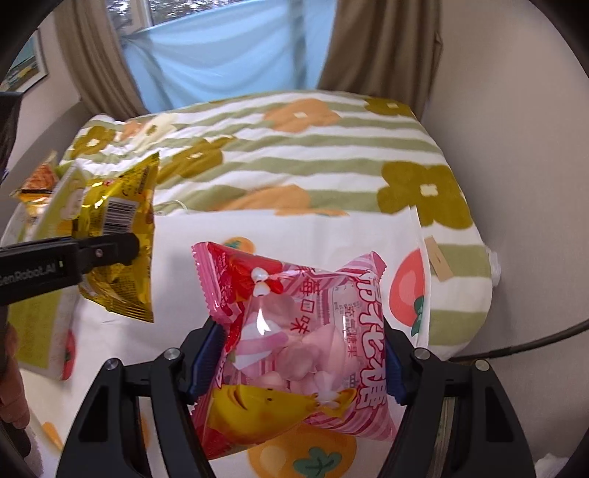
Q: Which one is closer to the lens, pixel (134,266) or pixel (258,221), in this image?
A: Pixel (134,266), by the look of it.
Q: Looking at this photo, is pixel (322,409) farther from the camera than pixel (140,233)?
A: No.
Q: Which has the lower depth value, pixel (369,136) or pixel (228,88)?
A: Pixel (369,136) sits closer.
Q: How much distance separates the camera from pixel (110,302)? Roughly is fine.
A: The camera is 116 millimeters from pixel (110,302).
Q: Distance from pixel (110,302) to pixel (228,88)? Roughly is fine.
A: Roughly 1439 millimeters.
